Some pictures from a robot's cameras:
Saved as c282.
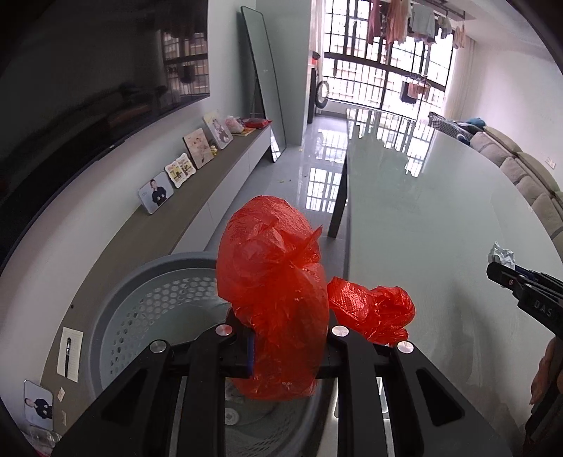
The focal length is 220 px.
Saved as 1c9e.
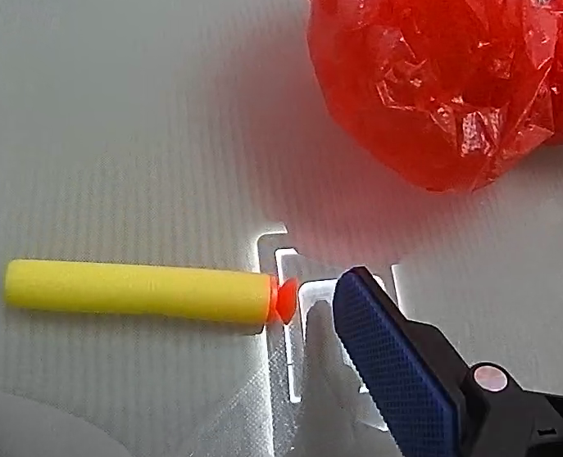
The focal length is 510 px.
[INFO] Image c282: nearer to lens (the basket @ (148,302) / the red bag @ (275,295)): red bag
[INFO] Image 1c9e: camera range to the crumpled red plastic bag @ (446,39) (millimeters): 109
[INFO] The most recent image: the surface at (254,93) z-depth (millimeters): 158
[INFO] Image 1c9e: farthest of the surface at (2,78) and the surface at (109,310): surface at (2,78)
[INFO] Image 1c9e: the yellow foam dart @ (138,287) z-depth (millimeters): 113
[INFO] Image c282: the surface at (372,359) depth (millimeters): 61
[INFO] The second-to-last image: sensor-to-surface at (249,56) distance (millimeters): 1416
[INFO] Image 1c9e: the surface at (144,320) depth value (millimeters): 121
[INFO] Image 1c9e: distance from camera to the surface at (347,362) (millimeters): 129
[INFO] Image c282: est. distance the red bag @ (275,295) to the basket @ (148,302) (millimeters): 248
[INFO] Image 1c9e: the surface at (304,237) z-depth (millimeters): 140
